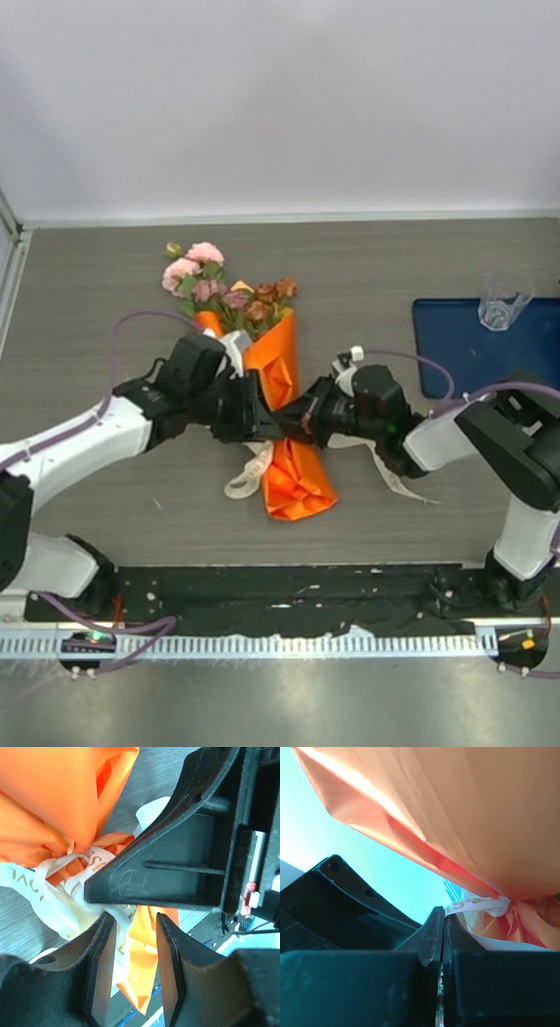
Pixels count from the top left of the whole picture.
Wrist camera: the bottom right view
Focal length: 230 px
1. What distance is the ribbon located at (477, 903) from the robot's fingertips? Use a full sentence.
The gap between the jaw tips and the ribbon located at (477, 903) is about 37 mm.
